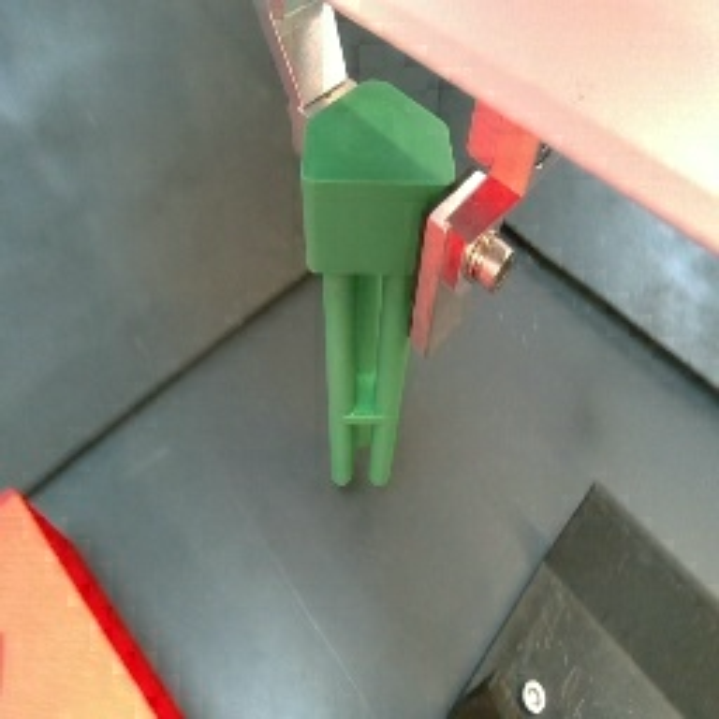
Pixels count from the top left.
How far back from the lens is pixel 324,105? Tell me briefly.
Relative to the camera, pixel 324,105 sits at a depth of 146 mm.

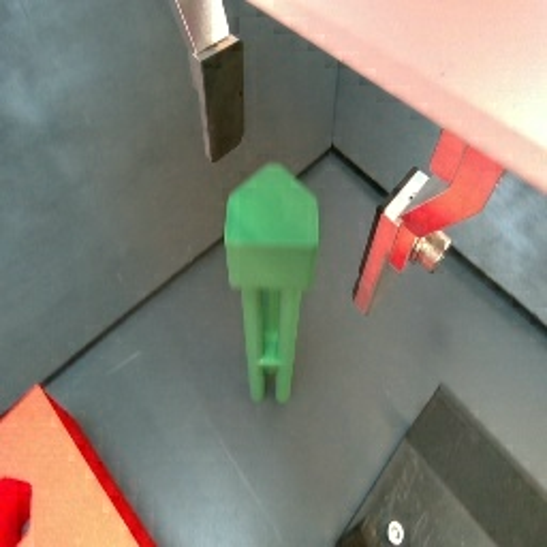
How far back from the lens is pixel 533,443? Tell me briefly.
Relative to the camera, pixel 533,443 sits at a depth of 249 mm.

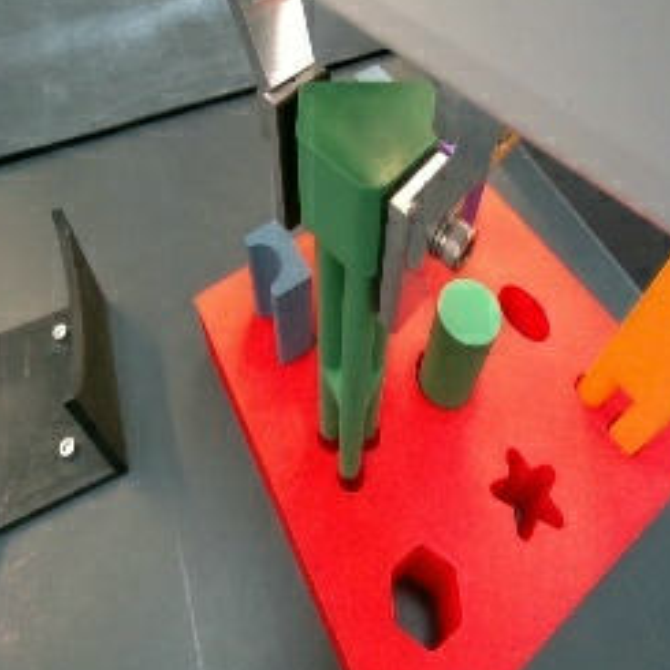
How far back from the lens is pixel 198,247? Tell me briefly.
Relative to the camera, pixel 198,247 sits at a depth of 369 mm.

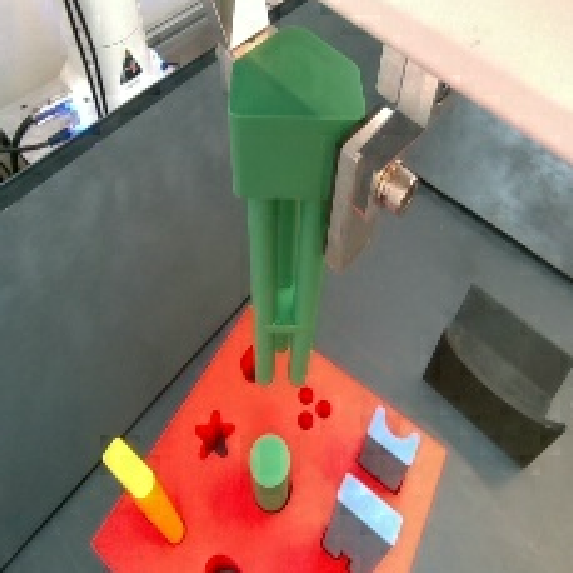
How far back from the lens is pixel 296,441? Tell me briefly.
Relative to the camera, pixel 296,441 sits at a depth of 374 mm.

